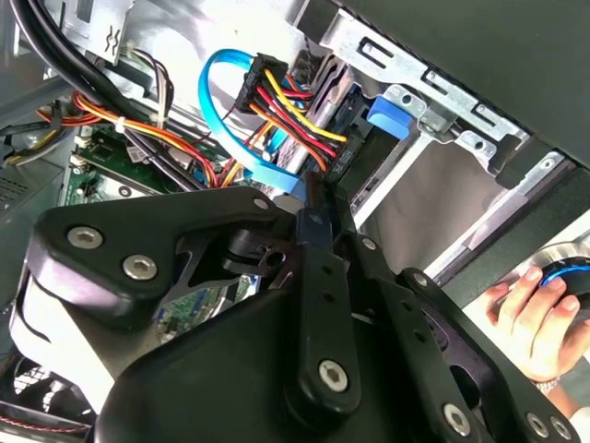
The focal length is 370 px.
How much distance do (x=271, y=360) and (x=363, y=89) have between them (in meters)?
0.108

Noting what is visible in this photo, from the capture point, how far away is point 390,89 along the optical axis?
133mm

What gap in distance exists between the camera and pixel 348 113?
5.83 inches

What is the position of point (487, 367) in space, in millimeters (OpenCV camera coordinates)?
(50, 39, 94)

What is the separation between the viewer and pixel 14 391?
308 mm

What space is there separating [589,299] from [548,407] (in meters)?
0.333

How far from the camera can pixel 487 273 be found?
16.2cm

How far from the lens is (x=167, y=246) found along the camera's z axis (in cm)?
8.2

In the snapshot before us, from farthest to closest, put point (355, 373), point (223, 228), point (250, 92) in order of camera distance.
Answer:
point (250, 92) > point (223, 228) > point (355, 373)

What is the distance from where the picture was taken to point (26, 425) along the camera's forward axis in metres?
0.297

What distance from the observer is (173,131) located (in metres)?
0.313

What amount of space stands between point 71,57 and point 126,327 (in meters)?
0.164

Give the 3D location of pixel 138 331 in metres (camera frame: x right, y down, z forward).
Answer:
(-0.032, 0.023, 0.075)

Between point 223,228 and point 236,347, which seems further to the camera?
point 223,228

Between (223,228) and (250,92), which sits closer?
(223,228)

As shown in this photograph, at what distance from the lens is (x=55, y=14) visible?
0.705 feet

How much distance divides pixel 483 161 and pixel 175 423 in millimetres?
146

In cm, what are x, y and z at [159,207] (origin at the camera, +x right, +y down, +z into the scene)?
(-3.4, -0.3, 9.3)

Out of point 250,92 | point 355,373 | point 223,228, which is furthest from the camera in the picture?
point 250,92

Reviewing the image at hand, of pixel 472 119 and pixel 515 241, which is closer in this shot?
pixel 472 119

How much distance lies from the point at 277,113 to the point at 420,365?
0.364 ft

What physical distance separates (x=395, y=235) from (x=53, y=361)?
22.1 cm

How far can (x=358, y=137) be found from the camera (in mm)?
146
